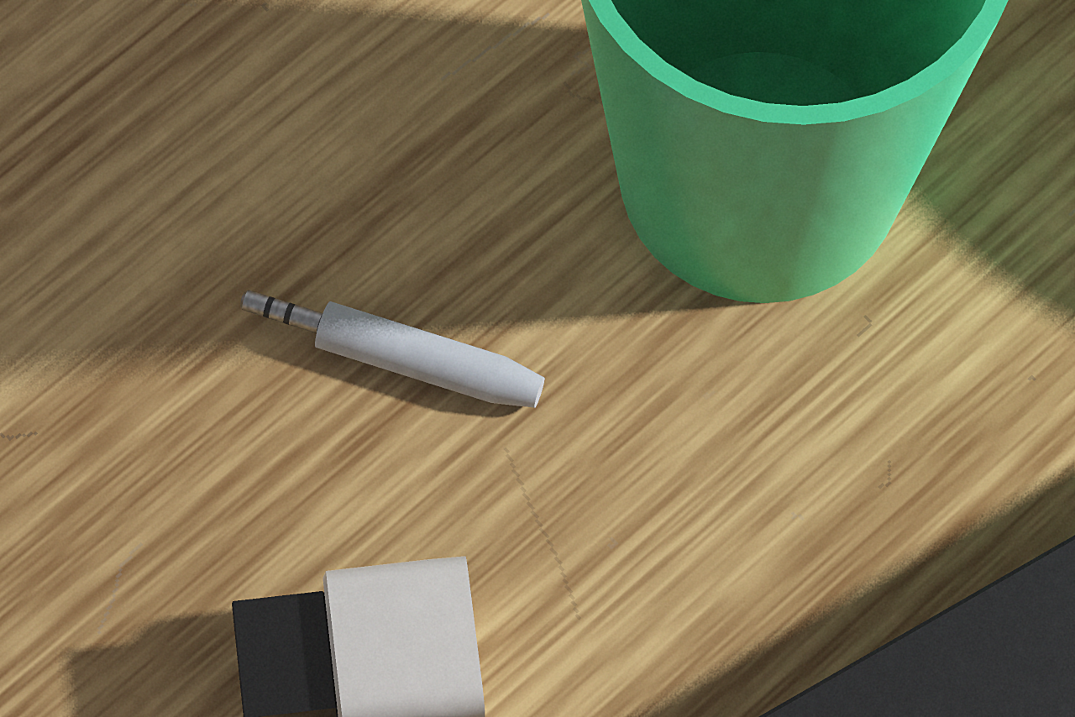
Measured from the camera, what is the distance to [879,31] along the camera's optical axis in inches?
27.47

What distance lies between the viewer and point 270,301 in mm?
699

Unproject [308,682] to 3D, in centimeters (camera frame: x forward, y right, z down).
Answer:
(66.4, -3.6, 5.0)

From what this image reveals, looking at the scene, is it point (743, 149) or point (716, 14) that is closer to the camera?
point (743, 149)

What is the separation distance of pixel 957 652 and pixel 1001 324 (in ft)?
0.239

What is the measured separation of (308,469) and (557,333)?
0.047 metres

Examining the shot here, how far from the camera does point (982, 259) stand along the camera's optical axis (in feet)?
2.328

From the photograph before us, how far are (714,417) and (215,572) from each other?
3.35 inches

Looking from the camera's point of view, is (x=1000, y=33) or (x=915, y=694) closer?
(x=915, y=694)

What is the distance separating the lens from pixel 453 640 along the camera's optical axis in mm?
664

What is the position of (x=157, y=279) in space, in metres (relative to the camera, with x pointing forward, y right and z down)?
(0.707, -0.063, -0.013)

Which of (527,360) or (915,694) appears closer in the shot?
(915,694)

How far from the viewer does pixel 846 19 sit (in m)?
0.703

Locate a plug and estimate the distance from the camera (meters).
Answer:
[364,646], 0.663 meters

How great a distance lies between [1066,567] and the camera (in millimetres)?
660

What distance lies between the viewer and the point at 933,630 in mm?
656

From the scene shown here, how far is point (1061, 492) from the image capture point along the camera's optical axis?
69.4 cm
